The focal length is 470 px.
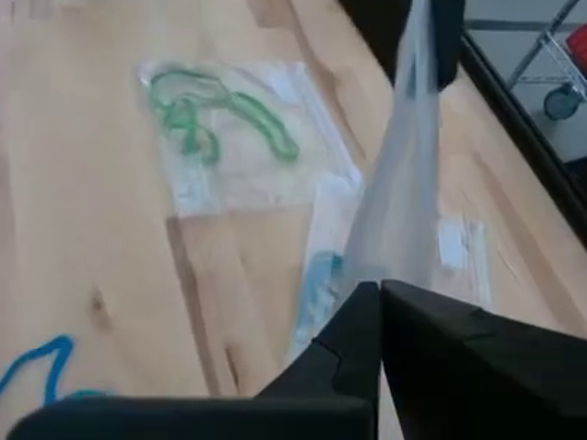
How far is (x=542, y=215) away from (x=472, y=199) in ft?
0.249

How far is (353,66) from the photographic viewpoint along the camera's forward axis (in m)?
0.481

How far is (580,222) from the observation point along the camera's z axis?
1.396 feet

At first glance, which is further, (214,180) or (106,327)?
(214,180)

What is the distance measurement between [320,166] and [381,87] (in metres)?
0.135

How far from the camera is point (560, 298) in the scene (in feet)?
1.250

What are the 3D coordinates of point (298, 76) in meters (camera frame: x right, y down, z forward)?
(0.006, -0.138, 0.452)

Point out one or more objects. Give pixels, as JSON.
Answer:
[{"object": "teal band", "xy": [320, 280]}]

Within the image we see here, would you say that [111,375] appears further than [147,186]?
No

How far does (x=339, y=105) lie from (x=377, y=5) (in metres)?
0.348

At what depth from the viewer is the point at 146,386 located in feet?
0.917

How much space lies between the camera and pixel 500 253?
392 millimetres

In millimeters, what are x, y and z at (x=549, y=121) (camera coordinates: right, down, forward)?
(1001, -386, 1747)

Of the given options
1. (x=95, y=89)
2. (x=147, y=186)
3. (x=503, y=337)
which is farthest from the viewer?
(x=95, y=89)

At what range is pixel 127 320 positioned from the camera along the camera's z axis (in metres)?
0.297

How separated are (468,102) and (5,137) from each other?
425 millimetres

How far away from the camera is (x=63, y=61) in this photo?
39.5 centimetres

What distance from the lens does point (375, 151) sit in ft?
1.386
